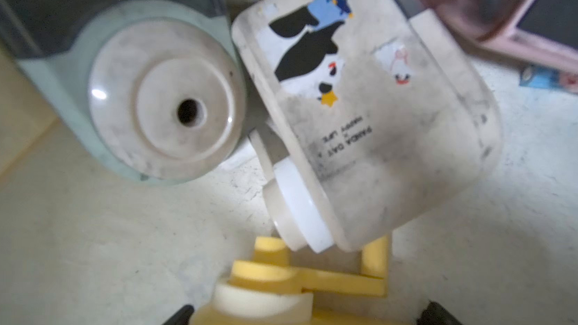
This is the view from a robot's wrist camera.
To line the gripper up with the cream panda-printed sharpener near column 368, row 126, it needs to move 1.6 cm to the right.
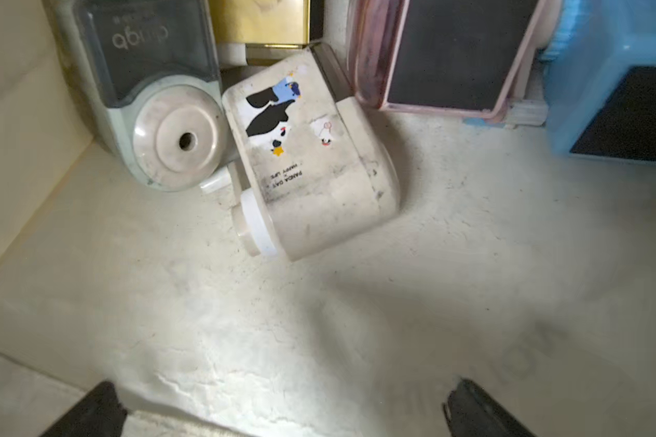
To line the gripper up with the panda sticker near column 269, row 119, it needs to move 1.1 cm to the left.
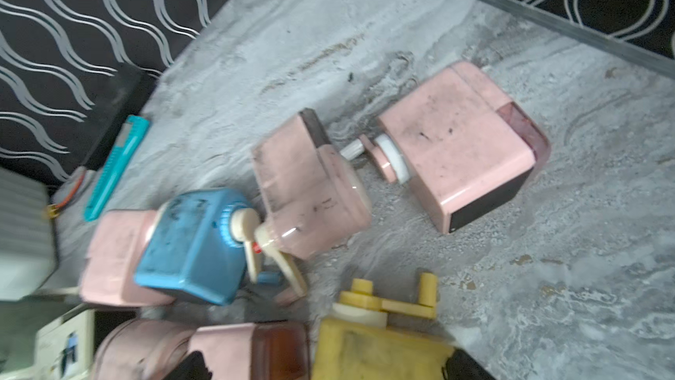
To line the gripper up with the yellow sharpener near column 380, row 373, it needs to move 2.4 cm to the right.
